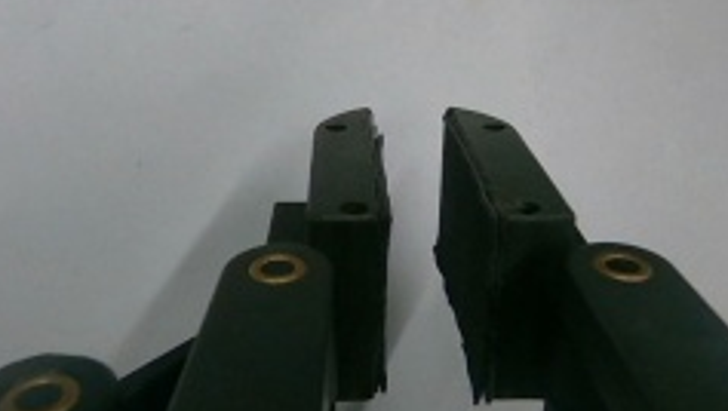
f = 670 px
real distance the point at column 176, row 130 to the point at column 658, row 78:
10.8 cm.
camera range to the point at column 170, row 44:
12.9 cm.
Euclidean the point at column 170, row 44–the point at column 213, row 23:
1.0 cm.
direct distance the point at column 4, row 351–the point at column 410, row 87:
8.7 cm.
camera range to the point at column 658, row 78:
15.3 cm.
